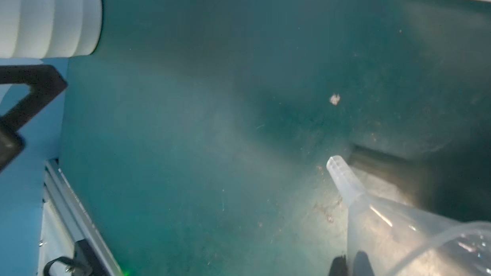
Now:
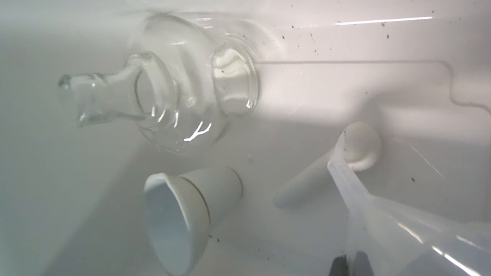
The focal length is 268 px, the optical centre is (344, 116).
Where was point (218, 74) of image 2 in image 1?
out of view
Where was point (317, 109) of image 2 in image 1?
out of view
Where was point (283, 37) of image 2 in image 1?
out of view
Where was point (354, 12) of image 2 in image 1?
out of view
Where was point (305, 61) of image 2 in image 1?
out of view
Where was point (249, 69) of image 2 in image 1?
out of view
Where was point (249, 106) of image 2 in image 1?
out of view
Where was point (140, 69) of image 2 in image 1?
out of view
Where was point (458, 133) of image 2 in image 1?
out of view
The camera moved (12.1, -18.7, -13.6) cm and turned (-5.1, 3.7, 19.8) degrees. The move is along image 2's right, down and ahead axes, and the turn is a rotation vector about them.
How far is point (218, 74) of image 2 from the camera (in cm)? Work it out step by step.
Match in image 1: out of view, so can't triangulate
Depth ≈ 15.3 cm
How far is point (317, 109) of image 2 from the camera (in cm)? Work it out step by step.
Match in image 1: out of view, so can't triangulate
Depth ≈ 16.8 cm
